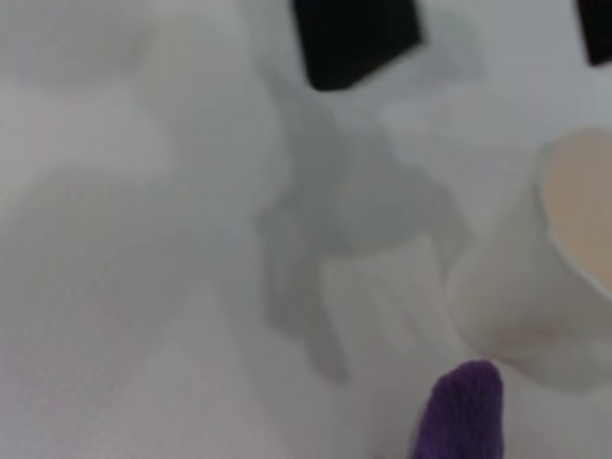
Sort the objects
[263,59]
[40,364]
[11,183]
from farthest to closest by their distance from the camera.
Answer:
1. [263,59]
2. [11,183]
3. [40,364]

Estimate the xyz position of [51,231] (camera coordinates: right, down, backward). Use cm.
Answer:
(-9.6, 0.0, -21.5)

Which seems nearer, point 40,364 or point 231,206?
point 40,364

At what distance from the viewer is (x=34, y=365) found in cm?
19.4

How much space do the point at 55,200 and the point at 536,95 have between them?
0.826ft

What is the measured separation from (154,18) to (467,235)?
6.98 inches

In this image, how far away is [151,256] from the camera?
22.1 cm

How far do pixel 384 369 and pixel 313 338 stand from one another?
31 mm

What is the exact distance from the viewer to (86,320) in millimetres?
205

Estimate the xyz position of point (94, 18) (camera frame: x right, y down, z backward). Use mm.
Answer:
(-98, -96, -264)

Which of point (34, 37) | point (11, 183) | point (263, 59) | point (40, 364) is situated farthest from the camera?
point (263, 59)

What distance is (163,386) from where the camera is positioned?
0.662 feet

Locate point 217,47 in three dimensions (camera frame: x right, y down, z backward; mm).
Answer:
(-45, -87, -276)

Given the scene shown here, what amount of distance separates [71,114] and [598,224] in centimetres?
20.3

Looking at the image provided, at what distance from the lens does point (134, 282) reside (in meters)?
0.215

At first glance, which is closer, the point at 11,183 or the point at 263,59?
the point at 11,183

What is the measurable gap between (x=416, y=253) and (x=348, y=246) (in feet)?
0.103

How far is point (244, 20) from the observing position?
0.289m

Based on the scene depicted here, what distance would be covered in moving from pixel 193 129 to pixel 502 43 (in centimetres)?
19.2

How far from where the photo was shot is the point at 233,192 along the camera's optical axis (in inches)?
9.60

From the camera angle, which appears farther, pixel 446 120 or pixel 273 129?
pixel 446 120

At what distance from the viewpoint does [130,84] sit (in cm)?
25.3

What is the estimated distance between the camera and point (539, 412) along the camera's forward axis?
23.6cm
